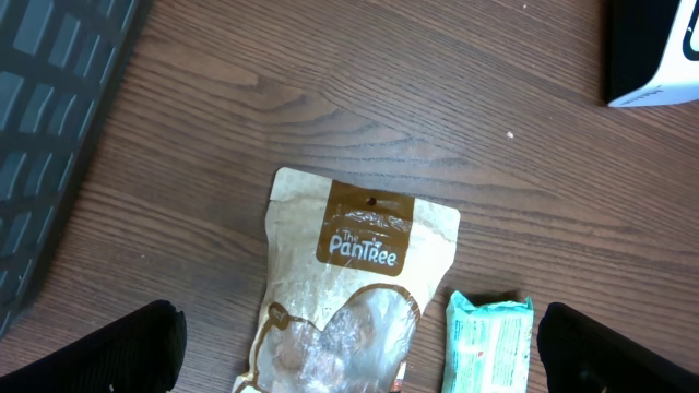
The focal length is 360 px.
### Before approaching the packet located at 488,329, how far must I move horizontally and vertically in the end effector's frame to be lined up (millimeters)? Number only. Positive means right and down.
[113, 152]

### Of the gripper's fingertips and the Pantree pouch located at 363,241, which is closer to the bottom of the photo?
The gripper's fingertips.

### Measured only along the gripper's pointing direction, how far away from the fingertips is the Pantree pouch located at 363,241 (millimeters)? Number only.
157

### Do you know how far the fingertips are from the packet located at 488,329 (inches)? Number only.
9

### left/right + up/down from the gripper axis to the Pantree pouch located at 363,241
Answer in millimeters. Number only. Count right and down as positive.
[10, 77]

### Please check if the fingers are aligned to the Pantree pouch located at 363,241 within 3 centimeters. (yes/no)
No.

